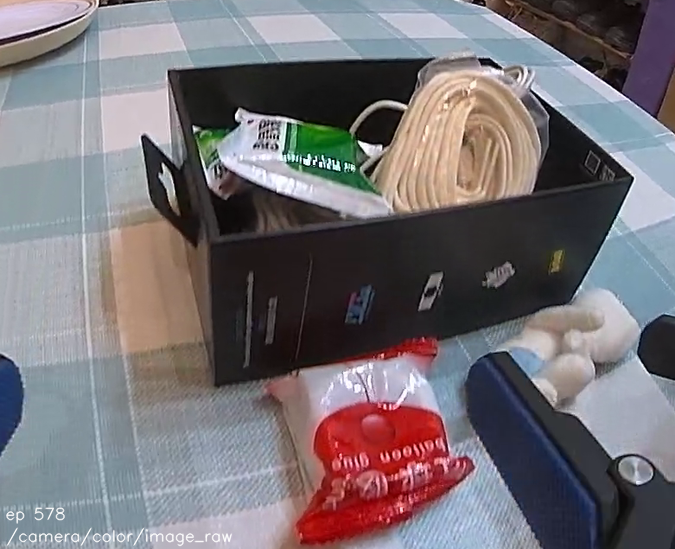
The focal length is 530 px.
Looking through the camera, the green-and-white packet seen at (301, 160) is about 18.8 cm away.
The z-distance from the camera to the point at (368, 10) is 54.0 cm.
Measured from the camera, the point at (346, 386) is 17.6 cm away.
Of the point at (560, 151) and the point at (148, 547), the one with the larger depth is the point at (560, 151).
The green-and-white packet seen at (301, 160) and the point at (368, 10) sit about 43.5 cm from each other.
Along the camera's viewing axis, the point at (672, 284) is 27.2 cm out.
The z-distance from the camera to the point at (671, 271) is 28.0 cm.
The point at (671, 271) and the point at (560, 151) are 12.4 cm apart.
